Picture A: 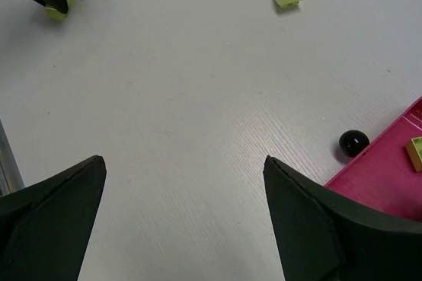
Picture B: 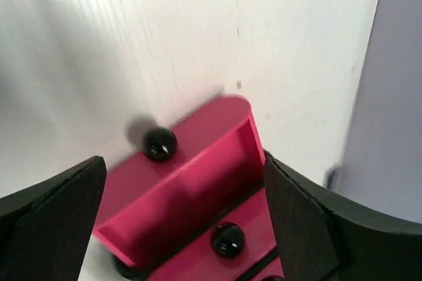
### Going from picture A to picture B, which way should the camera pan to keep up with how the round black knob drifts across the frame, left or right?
left

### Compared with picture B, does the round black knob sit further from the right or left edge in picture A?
left

